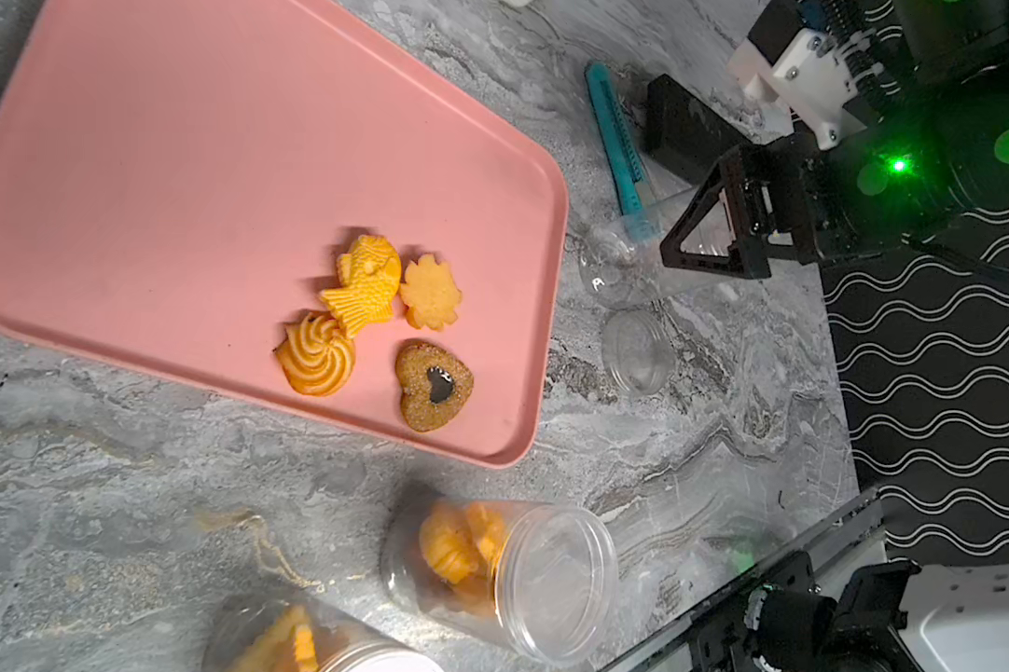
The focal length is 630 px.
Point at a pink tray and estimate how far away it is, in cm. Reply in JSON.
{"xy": [212, 130], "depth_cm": 31.4}
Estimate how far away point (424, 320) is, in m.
0.369
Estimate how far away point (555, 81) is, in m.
0.490
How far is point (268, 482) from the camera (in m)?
0.314
